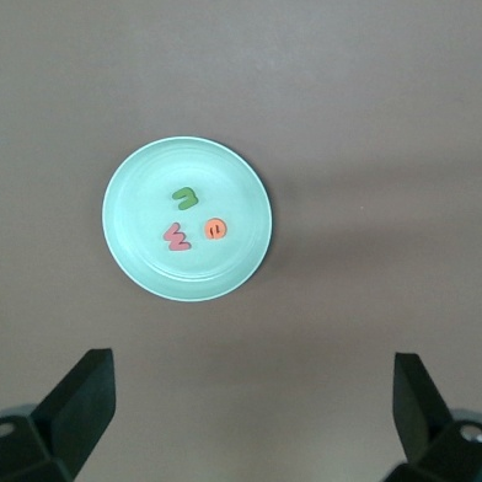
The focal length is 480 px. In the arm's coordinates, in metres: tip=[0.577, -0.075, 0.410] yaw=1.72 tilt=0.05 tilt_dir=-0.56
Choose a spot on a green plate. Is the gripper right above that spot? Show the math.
Green plate: pixel (139, 242)
Where the gripper would land: (287, 186)
Error right in the image ≈ -0.180 m
Error up in the image ≈ -0.066 m
Image right, in the arm's axes = (cos(yaw), sin(yaw)) = (cos(1.72), sin(1.72)) = (-0.149, 0.989)
Image up, in the arm's axes = (-sin(yaw), cos(yaw)) = (-0.989, -0.149)
Move = error right * image right + error up * image up = -0.180 * (-0.149, 0.989) + (-0.066) * (-0.989, -0.149) = (0.092, -0.168) m
Goal = tip + move = (0.577, -0.075) + (0.092, -0.168) = (0.669, -0.243) m
Length of the move = sqrt(0.092^2 + (-0.168)^2) = 0.192 m
Lined up (within 0.02 m)? 0.192 >= 0.02, so no
